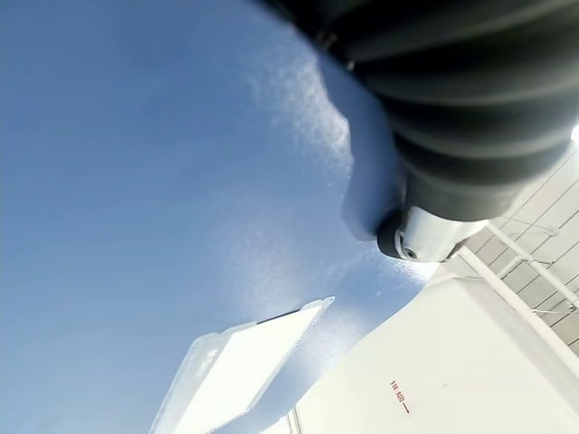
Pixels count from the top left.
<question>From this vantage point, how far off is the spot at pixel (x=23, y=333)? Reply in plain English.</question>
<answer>Along the camera's viewing axis, the spot at pixel (x=23, y=333) is 6.4 cm out.</answer>
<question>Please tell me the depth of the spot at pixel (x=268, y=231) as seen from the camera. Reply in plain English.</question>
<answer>The spot at pixel (x=268, y=231) is at a depth of 8.5 cm.</answer>
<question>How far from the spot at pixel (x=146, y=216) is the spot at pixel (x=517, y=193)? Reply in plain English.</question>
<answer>The spot at pixel (x=517, y=193) and the spot at pixel (x=146, y=216) sit about 9.5 cm from each other.</answer>
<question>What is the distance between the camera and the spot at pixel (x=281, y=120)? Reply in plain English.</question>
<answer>The picture puts the spot at pixel (x=281, y=120) at a depth of 6.2 cm.</answer>
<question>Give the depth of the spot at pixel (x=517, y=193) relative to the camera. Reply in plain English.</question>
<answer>The camera is separated from the spot at pixel (x=517, y=193) by 8.0 cm.</answer>
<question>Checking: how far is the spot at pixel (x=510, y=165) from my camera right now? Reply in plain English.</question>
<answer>Relative to the camera, the spot at pixel (x=510, y=165) sits at a depth of 7.2 cm.</answer>
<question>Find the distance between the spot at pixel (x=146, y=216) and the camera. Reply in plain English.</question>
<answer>The distance between the lens and the spot at pixel (x=146, y=216) is 6.0 cm.</answer>
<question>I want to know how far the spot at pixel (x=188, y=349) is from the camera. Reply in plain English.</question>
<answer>Looking through the camera, the spot at pixel (x=188, y=349) is about 10.6 cm away.</answer>
